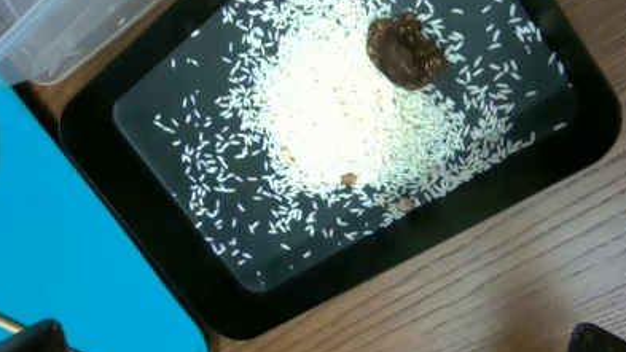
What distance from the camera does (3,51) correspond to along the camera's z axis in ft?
0.757

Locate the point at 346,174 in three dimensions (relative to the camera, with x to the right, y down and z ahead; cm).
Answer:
(2.1, -0.1, 31.7)

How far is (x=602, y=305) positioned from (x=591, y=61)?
0.157 meters

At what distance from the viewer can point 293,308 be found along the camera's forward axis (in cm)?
33.8

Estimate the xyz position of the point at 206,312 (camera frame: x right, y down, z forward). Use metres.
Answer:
(-0.070, 0.090, 0.342)

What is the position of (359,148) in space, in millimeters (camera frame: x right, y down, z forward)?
(28, -16, 309)

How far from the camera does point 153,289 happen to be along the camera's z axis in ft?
1.290

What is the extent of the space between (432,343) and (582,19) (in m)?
0.219

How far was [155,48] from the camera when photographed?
0.307 m

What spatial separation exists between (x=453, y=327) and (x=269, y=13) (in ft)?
0.752

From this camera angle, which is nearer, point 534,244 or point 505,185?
point 505,185

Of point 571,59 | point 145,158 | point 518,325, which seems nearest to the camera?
point 571,59

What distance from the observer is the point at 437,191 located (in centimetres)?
30.7

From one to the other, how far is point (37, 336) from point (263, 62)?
239 millimetres

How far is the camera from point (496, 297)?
0.325m

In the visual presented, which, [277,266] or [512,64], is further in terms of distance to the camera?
[277,266]

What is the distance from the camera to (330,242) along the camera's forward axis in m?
0.339

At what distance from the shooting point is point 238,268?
366mm

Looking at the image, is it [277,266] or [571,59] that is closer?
[571,59]

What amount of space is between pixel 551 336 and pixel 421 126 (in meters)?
0.159

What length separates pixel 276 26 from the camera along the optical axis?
0.296m

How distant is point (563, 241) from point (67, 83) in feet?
1.085

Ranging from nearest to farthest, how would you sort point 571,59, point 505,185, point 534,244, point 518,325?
point 571,59 < point 505,185 < point 534,244 < point 518,325
